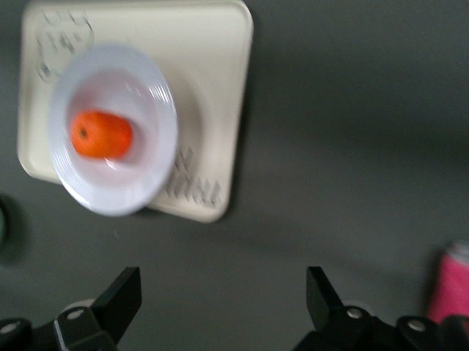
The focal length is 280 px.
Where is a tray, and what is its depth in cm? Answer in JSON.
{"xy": [216, 88], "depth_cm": 34.9}
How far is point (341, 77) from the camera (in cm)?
30.0
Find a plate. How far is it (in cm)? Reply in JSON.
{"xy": [157, 110], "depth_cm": 35.9}
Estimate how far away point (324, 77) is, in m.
0.307
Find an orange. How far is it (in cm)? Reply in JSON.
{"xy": [101, 134], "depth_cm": 35.2}
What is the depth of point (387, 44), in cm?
28.4
